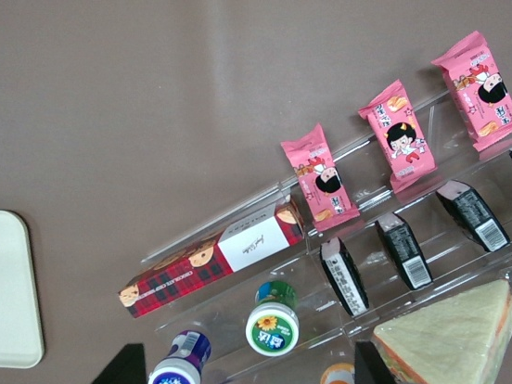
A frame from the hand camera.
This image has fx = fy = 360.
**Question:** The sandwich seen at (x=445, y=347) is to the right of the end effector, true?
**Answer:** Yes.

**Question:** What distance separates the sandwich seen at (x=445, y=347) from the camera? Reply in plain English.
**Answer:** It's 315mm away.

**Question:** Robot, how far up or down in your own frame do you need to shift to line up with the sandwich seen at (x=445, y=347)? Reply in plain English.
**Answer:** Jog 77mm down.

